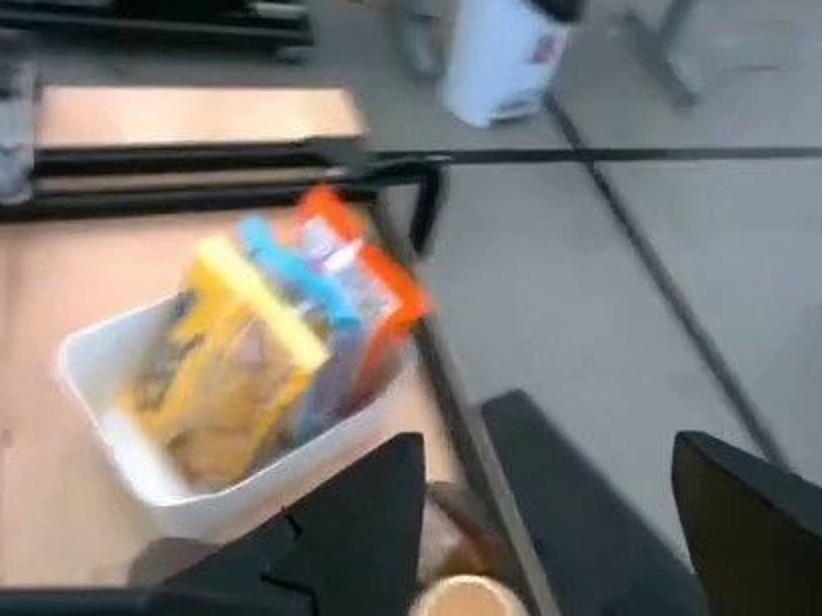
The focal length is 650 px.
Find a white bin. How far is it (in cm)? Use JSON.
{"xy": [511, 41], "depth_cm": 214.6}
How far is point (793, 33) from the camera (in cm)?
360.0
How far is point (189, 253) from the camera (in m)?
0.57
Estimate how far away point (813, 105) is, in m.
3.09
